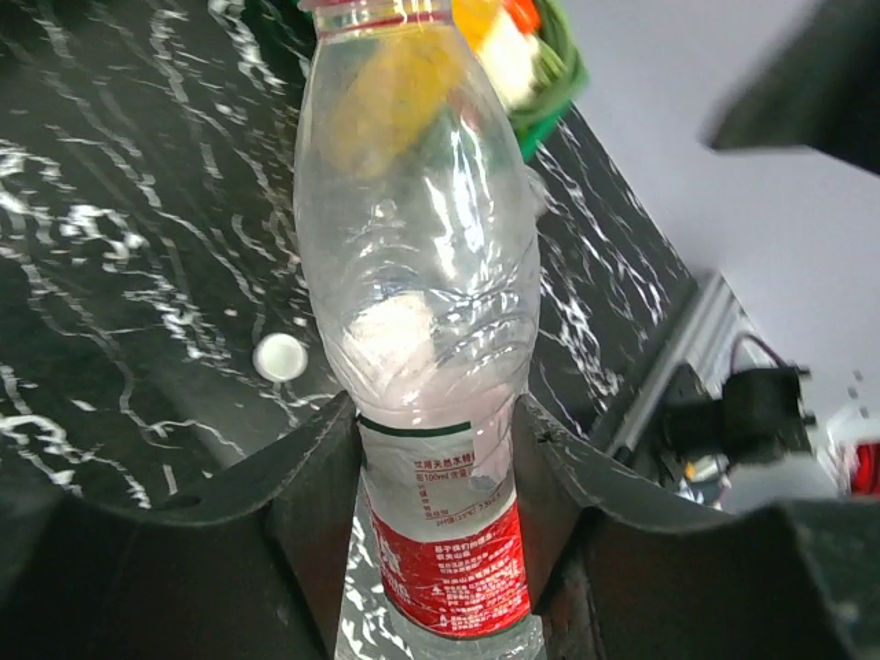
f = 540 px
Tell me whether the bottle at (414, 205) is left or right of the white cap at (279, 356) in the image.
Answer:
right
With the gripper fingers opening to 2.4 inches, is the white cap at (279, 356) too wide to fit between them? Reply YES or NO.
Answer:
NO
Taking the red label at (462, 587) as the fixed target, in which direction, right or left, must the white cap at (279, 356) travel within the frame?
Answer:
right
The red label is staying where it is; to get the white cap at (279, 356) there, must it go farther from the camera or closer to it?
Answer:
closer
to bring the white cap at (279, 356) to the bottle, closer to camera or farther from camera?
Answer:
closer
